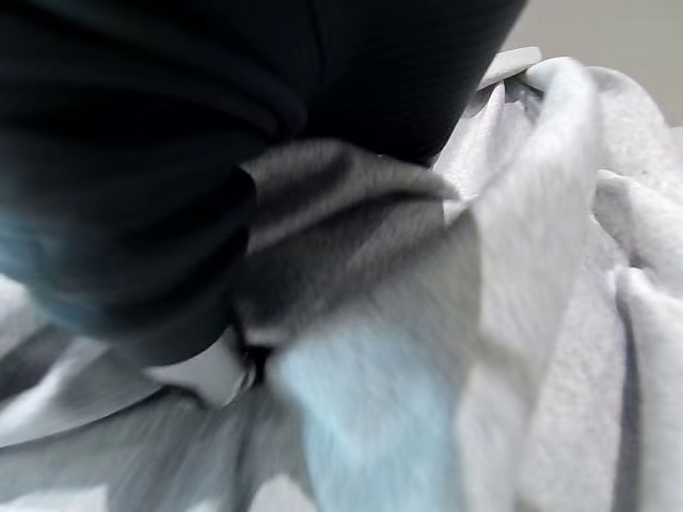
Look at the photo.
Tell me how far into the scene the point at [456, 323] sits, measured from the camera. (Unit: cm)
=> 9.3 cm
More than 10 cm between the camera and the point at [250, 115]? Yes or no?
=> no
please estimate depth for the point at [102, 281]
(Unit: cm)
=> 6.1 cm
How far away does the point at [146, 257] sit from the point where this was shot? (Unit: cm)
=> 6.0 cm
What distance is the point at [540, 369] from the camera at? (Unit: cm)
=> 9.2 cm
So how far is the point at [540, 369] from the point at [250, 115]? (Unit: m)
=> 0.096 m
